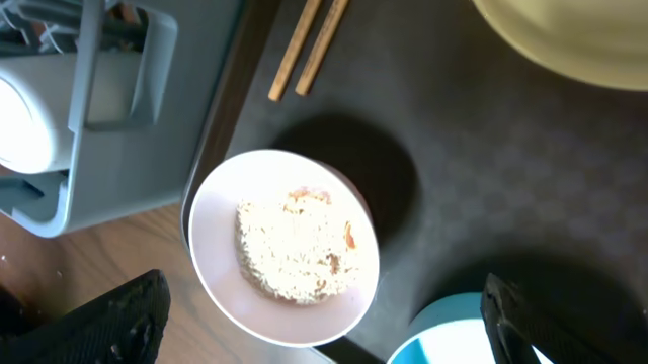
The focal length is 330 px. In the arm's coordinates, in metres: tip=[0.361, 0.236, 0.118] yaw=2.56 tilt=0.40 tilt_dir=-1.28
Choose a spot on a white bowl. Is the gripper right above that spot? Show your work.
White bowl: at (257, 176)
Spot straight below the gripper: (368, 223)
Error right in the image ≈ -0.080 m
Error up in the image ≈ 0.016 m
Image right, in the arm's axes = (cos(yaw), sin(yaw)) = (cos(2.56), sin(2.56)) = (-0.836, 0.549)
Image up, in the arm's axes = (-sin(yaw), cos(yaw)) = (-0.549, -0.836)
Move = error right · image right + error up · image up = -0.080 · (-0.836, 0.549) + 0.016 · (-0.549, -0.836) = (0.058, -0.057) m
New position = tip + move = (0.361, 0.236) + (0.058, -0.057) = (0.419, 0.179) m
Length of the move = √(0.058² + (-0.057)²) = 0.081 m
Lined up (within 0.02 m)? 0.081 ≥ 0.02, so no
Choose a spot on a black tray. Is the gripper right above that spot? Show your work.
Black tray: at (489, 151)
Spot straight below the gripper: (368, 223)
Error right in the image ≈ 0.059 m
Error up in the image ≈ 0.035 m
Image right, in the arm's axes = (cos(yaw), sin(yaw)) = (cos(2.56), sin(2.56)) = (-0.836, 0.549)
Image up, in the arm's axes = (-sin(yaw), cos(yaw)) = (-0.549, -0.836)
Move = error right · image right + error up · image up = 0.059 · (-0.836, 0.549) + 0.035 · (-0.549, -0.836) = (-0.069, 0.003) m
New position = tip + move = (0.361, 0.236) + (-0.069, 0.003) = (0.292, 0.239) m
Length of the move = √((-0.069)² + 0.003²) = 0.069 m
Lined up (within 0.02 m)? 0.069 ≥ 0.02, so no
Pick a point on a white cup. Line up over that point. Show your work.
White cup: at (36, 76)
Spot straight below the gripper: (368, 223)
Error right in the image ≈ -0.152 m
Error up in the image ≈ 0.073 m
Image right, in the arm's axes = (cos(yaw), sin(yaw)) = (cos(2.56), sin(2.56)) = (-0.836, 0.549)
Image up, in the arm's axes = (-sin(yaw), cos(yaw)) = (-0.549, -0.836)
Move = error right · image right + error up · image up = -0.152 · (-0.836, 0.549) + 0.073 · (-0.549, -0.836) = (0.087, -0.144) m
New position = tip + move = (0.361, 0.236) + (0.087, -0.144) = (0.448, 0.092) m
Length of the move = √(0.087² + (-0.144)²) = 0.168 m
Lined up before moving (within 0.02 m)? 0.168 ≥ 0.02, so no
